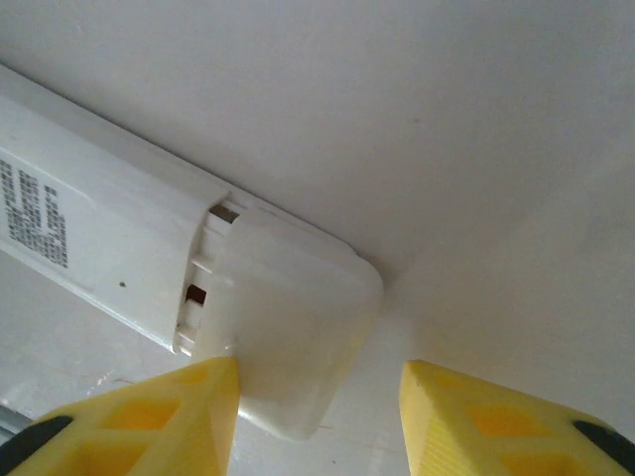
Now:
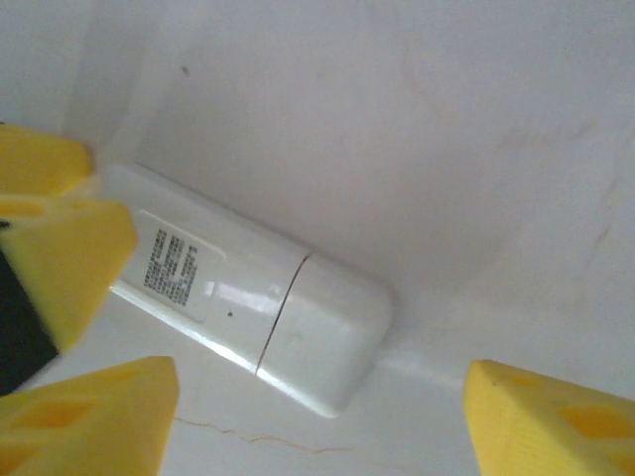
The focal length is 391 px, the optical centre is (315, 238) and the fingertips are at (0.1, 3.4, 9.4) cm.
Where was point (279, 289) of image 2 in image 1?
[175, 254]
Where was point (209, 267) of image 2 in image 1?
[79, 218]
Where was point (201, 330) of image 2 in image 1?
[98, 302]
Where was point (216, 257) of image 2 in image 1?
[83, 204]
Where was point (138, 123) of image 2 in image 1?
out of view
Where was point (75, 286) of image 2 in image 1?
out of view
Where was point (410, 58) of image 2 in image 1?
out of view
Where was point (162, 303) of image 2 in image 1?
[41, 263]
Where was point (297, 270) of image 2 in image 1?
[199, 228]
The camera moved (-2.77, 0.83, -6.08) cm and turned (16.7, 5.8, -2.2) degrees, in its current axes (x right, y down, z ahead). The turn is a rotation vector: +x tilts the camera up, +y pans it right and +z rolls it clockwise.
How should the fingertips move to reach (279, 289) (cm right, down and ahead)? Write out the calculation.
Match in image 1: (175, 254)
Lens distortion: small
Corrected for the turn = (175, 254) rotated by (-16.7, -5.8, 2.2) degrees = (116, 370)
Parallax in x = 116 - 279 = -163 px
Pixels from centre = 116 - 315 = -199 px
Depth = (focal length × move right - pixels from centre × move ahead) / parallax = (391 × (-2.77) - (-199) × (-6.08)) / (-163) = (-1083.07 - 1209.92) / (-163) = -2292.99 / (-163) = 14.1 cm
Right of the camera = (x - centre x) × depth / focal length = (279 - 315) × 14.1 / 391 = -1.3 cm
Down from the camera = (y - centre y) × depth / focal length = (289 - 238) × 14.1 / 391 = 1.8 cm
From the fingertips = (right, down, depth) - fingertips = (-1.3, 1.8, 14.1) - (0.1, 3.4, 9.4) = (-1.4, -1.6, 4.7) cm
Between the fingers? no
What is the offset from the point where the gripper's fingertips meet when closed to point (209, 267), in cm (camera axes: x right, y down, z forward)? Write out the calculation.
Match in image 1: (79, 218)
Lens distortion: small
Corrected for the turn = (79, 218) rotated by (-16.7, -5.8, 2.2) degrees = (13, 326)
Parallax in x = 13 - 209 = -196 px
Pixels from centre = 13 - 315 = -302 px
Depth = (focal length × move right - pixels from centre × move ahead) / parallax = (391 × (-2.77) - (-302) × (-6.08)) / (-196) = (-1083.07 - 1836.16) / (-196) = -2919.23 / (-196) = 14.9 cm
Right of the camera = (x - centre x) × depth / focal length = (209 - 315) × 14.9 / 391 = -4.0 cm
Down from the camera = (y - centre y) × depth / focal length = (267 - 238) × 14.9 / 391 = 1.1 cm
From the fingertips = (right, down, depth) - fingertips = (-4.0, 1.1, 14.9) - (0.1, 3.4, 9.4) = (-4.1, -2.3, 5.5) cm
Between the fingers? no
